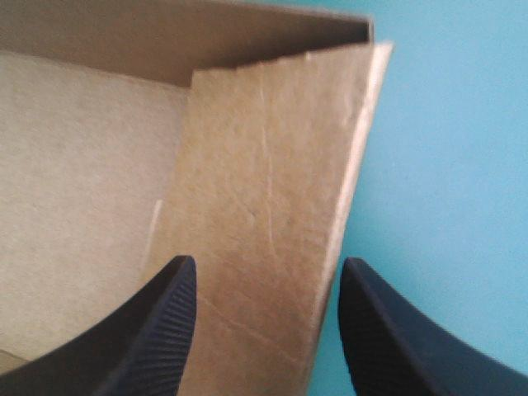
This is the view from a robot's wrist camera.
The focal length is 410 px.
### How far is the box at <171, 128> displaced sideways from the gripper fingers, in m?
Estimate: 0.055 meters left.

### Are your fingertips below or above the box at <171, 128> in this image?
In the image, the fingertips are below the box at <171, 128>.

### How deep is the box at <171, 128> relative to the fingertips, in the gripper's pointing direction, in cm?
12.7 centimeters more.

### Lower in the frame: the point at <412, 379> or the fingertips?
The point at <412, 379> is lower in the frame.

